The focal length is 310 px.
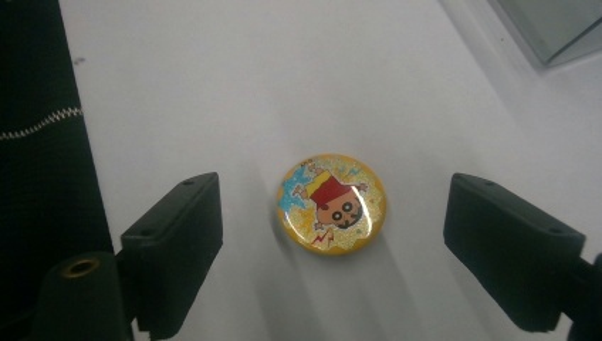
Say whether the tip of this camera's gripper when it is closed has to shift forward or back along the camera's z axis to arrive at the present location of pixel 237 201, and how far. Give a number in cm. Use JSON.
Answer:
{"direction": "forward", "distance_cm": 1.8}

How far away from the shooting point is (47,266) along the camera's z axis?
0.405ft

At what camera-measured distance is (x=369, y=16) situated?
16.1 centimetres

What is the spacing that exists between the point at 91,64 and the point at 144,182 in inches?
2.63

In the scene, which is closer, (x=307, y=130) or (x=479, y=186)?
(x=479, y=186)

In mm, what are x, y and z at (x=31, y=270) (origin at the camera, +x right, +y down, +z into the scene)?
(-108, 40, 123)

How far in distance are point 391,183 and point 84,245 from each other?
0.430 feet

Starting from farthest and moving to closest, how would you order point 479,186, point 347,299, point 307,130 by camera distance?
point 307,130 > point 347,299 > point 479,186

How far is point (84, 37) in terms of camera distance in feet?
0.49

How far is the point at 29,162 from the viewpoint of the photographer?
136mm

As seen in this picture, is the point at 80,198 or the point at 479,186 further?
the point at 80,198

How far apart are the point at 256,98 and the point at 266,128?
0.02 metres

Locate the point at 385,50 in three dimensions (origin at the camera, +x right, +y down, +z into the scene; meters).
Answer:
(0.043, -0.061, 0.156)

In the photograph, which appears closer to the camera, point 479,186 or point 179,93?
point 479,186

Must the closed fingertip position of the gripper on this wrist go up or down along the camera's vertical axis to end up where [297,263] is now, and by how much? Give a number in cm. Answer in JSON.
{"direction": "down", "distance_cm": 3.1}

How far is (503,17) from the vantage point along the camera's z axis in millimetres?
160

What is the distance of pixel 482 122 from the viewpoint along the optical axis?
14.6 centimetres

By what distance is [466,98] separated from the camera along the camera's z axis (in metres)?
0.15

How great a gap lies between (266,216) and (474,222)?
7.7cm

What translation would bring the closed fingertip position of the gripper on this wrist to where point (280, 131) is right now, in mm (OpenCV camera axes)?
(-18, -24, 28)

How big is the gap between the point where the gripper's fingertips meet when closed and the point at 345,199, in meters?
0.01

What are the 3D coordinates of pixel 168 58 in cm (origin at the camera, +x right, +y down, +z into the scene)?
(-6.4, -5.4, 15.0)

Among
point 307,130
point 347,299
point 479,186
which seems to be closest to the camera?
point 479,186

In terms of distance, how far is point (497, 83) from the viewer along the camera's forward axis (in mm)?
152

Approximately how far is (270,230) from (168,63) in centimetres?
9.5

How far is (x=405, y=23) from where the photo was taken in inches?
6.33

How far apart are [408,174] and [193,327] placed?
0.352ft
